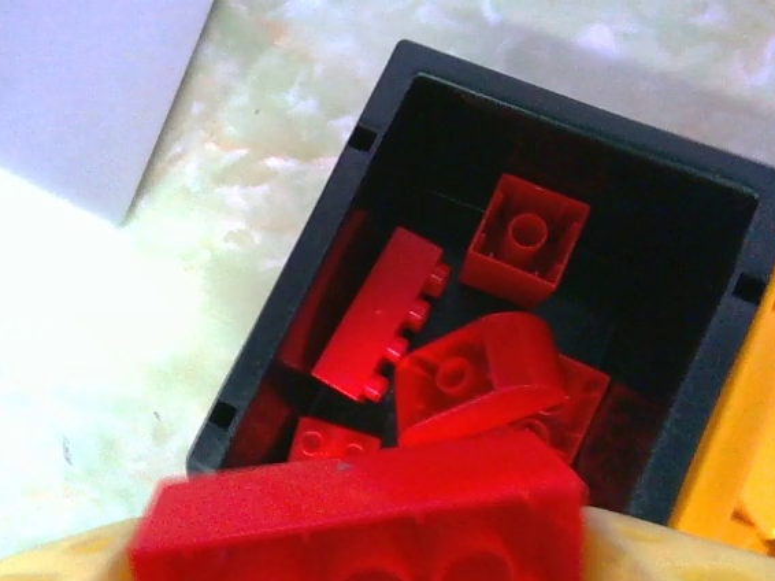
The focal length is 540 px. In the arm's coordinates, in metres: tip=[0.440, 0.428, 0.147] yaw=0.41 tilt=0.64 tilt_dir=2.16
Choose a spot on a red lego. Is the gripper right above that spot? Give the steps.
Red lego: at (530, 229)
Going straight down, the gripper lands at: (363, 538)
Gap right in the image ≈ 0.050 m
Gap up in the image ≈ 0.086 m
Image right, in the arm's axes = (cos(yaw), sin(yaw)) = (cos(0.41), sin(0.41)) = (0.917, 0.399)
Image up, in the arm's axes = (-sin(yaw), cos(yaw)) = (-0.399, 0.917)
Move = gap right * image right + gap up * image up = 0.050 * (0.917, 0.399) + 0.086 * (-0.399, 0.917) = (0.012, 0.099) m
Goal = tip + move = (0.440, 0.428) + (0.012, 0.099) = (0.452, 0.527) m
Length of the move = sqrt(0.012^2 + 0.099^2) = 0.100 m
Lined up (within 0.02 m)? 0.100 >= 0.02, so no
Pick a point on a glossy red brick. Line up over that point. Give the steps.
Glossy red brick: at (436, 551)
Going straight down, the gripper lands at: (363, 538)
Gap right in the image ≈ 0.013 m
Gap up in the image ≈ 0.002 m
Image right, in the arm's axes = (cos(yaw), sin(yaw)) = (cos(0.41), sin(0.41)) = (0.917, 0.399)
Image up, in the arm's axes = (-sin(yaw), cos(yaw)) = (-0.399, 0.917)
Move = gap right * image right + gap up * image up = 0.013 * (0.917, 0.399) + 0.002 * (-0.399, 0.917) = (0.011, 0.007) m
Goal = tip + move = (0.440, 0.428) + (0.011, 0.007) = (0.451, 0.435) m
Length of the move = sqrt(0.011^2 + 0.007^2) = 0.013 m
Lined up before the move (within 0.02 m)? 0.013 < 0.02, so yes
